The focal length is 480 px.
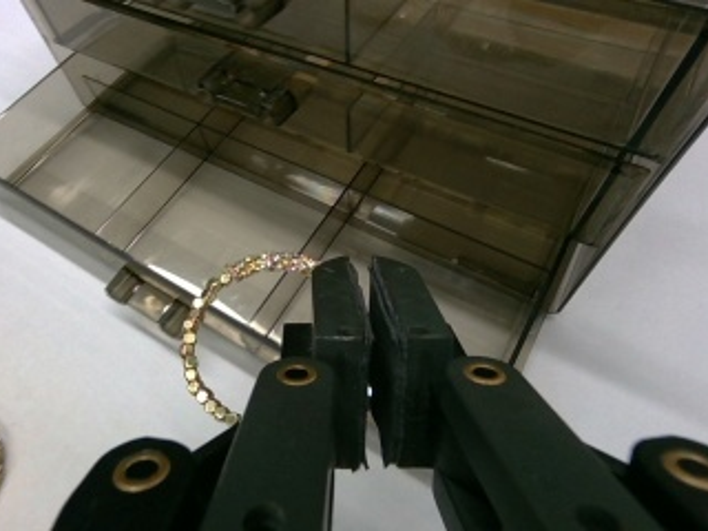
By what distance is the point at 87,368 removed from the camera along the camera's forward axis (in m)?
0.161

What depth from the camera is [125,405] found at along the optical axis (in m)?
0.154

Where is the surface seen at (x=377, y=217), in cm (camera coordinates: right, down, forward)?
(0.9, -1.9, 18.9)

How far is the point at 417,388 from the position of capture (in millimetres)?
75

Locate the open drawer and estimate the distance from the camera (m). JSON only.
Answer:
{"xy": [182, 200], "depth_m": 0.199}

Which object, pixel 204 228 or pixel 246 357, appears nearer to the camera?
pixel 246 357

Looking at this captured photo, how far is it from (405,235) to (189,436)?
0.340 ft

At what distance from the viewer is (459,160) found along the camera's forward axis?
138 mm

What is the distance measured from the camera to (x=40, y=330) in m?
0.169

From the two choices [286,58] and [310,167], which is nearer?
[286,58]

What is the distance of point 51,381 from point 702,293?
0.741ft

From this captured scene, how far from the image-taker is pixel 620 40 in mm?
96

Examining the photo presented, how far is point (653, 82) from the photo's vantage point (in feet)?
0.324

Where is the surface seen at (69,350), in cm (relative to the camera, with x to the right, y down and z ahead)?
(-10.2, 3.1, 16.4)

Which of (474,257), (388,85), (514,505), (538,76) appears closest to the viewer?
(514,505)

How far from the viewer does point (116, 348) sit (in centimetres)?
16.5

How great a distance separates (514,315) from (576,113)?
0.250 feet

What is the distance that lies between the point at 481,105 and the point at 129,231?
0.144 metres
